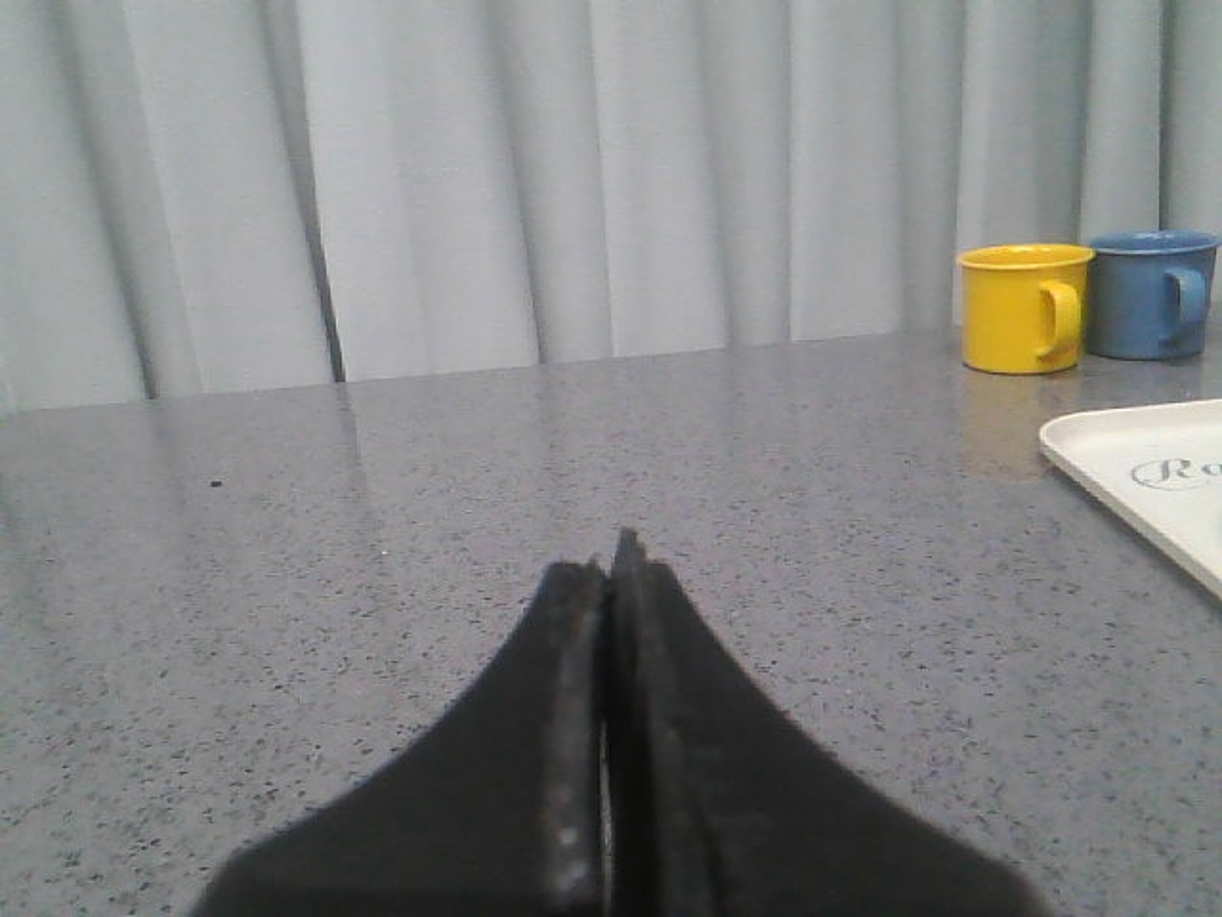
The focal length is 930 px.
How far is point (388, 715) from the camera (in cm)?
29.8
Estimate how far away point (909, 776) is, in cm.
24.7
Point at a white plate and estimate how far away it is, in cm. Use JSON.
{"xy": [1148, 459], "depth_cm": 42.3}
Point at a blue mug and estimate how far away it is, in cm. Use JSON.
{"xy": [1148, 287], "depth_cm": 55.2}
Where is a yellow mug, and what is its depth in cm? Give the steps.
Position in the image: (1024, 291)
Edges: (965, 309), (1081, 309)
Size in pixels = 1081 - 965 = 116 px
Physical size: about 6.7 cm
Depth = focal length * physical size / size in pixels = 930 * 6.7 / 116 = 53.7 cm
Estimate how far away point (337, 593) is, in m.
0.384
